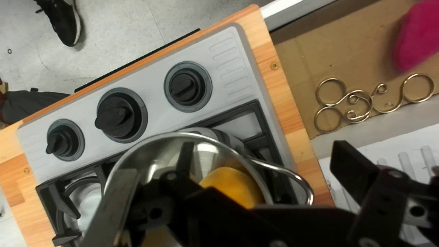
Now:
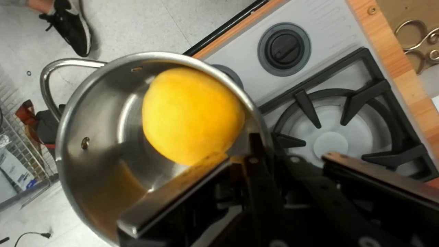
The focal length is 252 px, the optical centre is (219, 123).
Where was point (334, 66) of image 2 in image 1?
[227, 112]
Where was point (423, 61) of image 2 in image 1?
[341, 119]
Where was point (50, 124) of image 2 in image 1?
[16, 105]
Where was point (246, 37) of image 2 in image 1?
[155, 68]
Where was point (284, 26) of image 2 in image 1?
[189, 65]
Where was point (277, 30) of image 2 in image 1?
[183, 67]
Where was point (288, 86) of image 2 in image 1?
[187, 123]
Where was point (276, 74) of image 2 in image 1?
[177, 109]
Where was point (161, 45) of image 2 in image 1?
[142, 49]
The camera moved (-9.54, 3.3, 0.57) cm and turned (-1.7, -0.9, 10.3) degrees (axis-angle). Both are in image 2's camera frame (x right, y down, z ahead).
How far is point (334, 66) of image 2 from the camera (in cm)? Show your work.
In image 1: (227, 112)
Lens distortion: small
With the camera's turn undone = (227, 112) rotated by (1.7, 0.9, -10.3) degrees = (228, 103)
Disparity in x = 228 - 334 = -106 px
Pixels from centre = 228 - 219 = 9 px
Depth = (focal length * move right - pixels from centre * move ahead) / disparity = (252 * (-9.54) - 9 * 0.57) / (-106) = (-2404.08 - 5.13) / (-106) = -2409.21 / (-106) = 22.7 cm
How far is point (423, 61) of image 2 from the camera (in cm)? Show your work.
In image 1: (341, 119)
Lens distortion: small
With the camera's turn undone = (341, 119) rotated by (1.7, 0.9, -10.3) degrees = (343, 89)
Disparity in x = 343 - 423 = -80 px
Pixels from centre = 343 - 219 = 124 px
Depth = (focal length * move right - pixels from centre * move ahead) / disparity = (252 * (-9.54) - 124 * 0.57) / (-80) = (-2404.08 - 70.68) / (-80) = -2474.76 / (-80) = 30.9 cm
